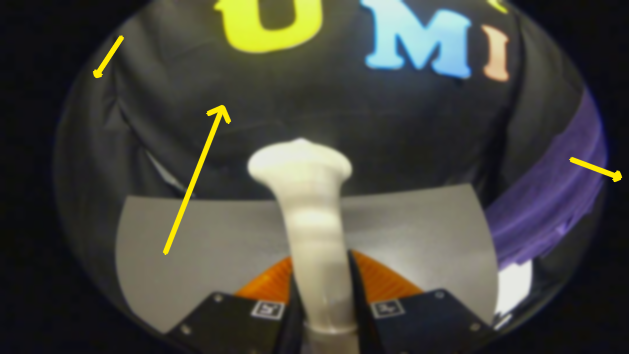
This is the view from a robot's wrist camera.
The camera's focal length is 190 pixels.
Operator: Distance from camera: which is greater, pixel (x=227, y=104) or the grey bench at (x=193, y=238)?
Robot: pixel (x=227, y=104)
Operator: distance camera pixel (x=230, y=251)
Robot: 16.1 cm
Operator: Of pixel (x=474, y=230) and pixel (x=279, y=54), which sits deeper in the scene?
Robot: pixel (x=279, y=54)
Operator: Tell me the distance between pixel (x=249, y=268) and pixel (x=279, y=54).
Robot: 52.9 cm
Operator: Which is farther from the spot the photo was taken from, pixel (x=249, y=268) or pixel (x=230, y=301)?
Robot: pixel (x=249, y=268)
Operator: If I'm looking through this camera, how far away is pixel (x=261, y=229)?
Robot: 17.7 cm
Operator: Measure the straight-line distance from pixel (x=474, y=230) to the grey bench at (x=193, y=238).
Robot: 31.6 cm
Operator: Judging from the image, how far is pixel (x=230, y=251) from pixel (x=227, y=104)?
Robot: 50.7 cm
